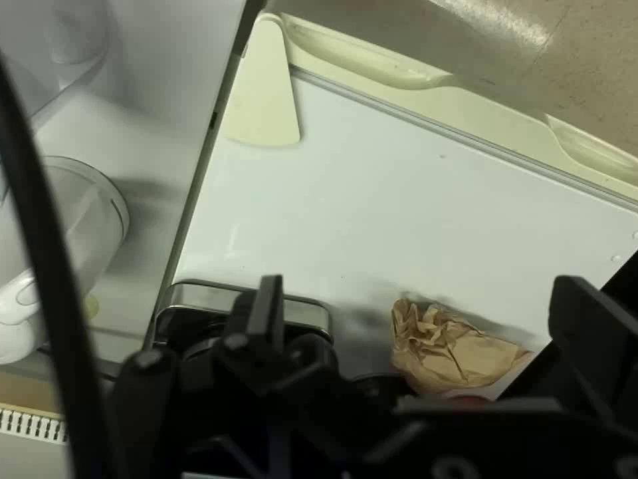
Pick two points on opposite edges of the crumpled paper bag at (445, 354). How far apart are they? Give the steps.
Real size ~ 13.6 cm
Edges: (391, 325), (496, 382)
Apparent size = sqrt((496 - 391)**2 + (382 - 325)**2) = 119 px
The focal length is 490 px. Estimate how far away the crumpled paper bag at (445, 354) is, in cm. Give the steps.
Depth = focal length * real size / apparent size = 490 * 13.6 / 119 = 56.0 cm
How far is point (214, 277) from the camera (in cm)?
58.1
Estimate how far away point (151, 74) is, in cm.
59.5
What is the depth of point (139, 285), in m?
0.78
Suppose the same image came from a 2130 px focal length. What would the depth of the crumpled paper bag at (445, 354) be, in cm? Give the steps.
Depth = focal length * real size / apparent size = 2130 * 13.6 / 119 = 243.4 cm
